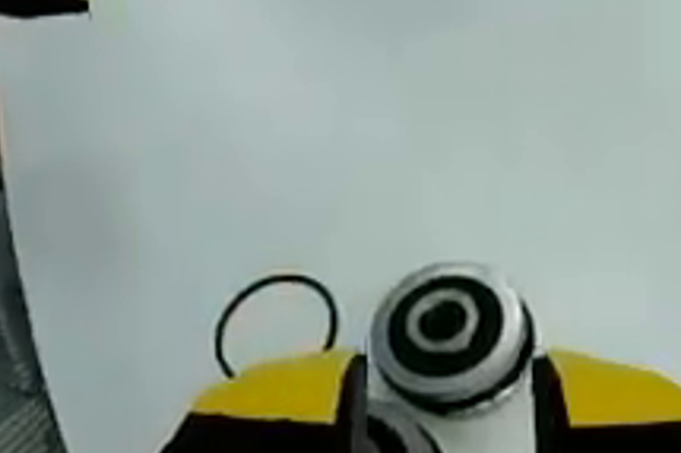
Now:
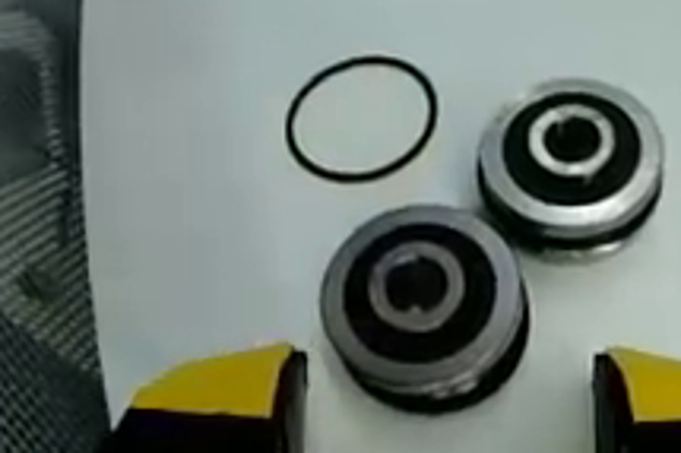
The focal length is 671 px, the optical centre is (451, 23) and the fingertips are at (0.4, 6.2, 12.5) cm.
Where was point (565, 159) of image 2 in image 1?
[440, 339]
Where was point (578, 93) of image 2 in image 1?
[442, 277]
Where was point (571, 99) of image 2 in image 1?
[437, 285]
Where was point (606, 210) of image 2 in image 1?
[488, 368]
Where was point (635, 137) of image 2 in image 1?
[496, 304]
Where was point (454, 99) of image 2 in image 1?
[349, 301]
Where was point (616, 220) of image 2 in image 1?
[499, 372]
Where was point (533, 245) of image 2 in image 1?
[436, 409]
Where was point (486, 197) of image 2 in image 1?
[386, 382]
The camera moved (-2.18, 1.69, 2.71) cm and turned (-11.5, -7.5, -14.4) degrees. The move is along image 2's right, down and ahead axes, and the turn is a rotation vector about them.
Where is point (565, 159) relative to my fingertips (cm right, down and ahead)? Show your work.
Same point in image 1: (440, 339)
Lens distortion: too large to triangulate
Estimated depth ≈ 14.3 cm
Right of the camera = (x - centre x) · depth / focal length = (565 - 451) · 14.3 / 671 = 2.4 cm
Down from the camera = (y - centre y) · depth / focal length = (159 - 23) · 14.3 / 671 = 2.9 cm
From the fingertips = (right, down, depth) - fingertips = (2.4, 2.9, 14.3) - (0.4, 6.2, 12.5) = (2.0, -3.3, 1.8) cm
If I closed now, would that point be between the fingertips? no
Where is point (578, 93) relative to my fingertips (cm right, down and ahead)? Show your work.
Same point in image 1: (442, 277)
Lens distortion: small
With the camera's turn undone = (442, 277) rotated by (11.5, 7.5, 14.4) degrees = (484, 135)
Shift in x = 484 - 578 = -94 px
Pixels from centre = 484 - 451 = 33 px
Depth = (focal length · move right - pixels from centre · move ahead) / shift = (671 · (-2.18) - 33 · 2.71) / (-94) = (-1462.78 - 89.43) / (-94) = -1552.21 / (-94) = 16.5 cm
Right of the camera = (x - centre x) · depth / focal length = (578 - 451) · 16.5 / 671 = 3.1 cm
Down from the camera = (y - centre y) · depth / focal length = (93 - 23) · 16.5 / 671 = 1.7 cm
From the fingertips = (right, down, depth) - fingertips = (3.1, 1.7, 16.5) - (0.4, 6.2, 12.5) = (2.7, -4.5, 4.0) cm
If I closed now, would that point be between the fingertips? no
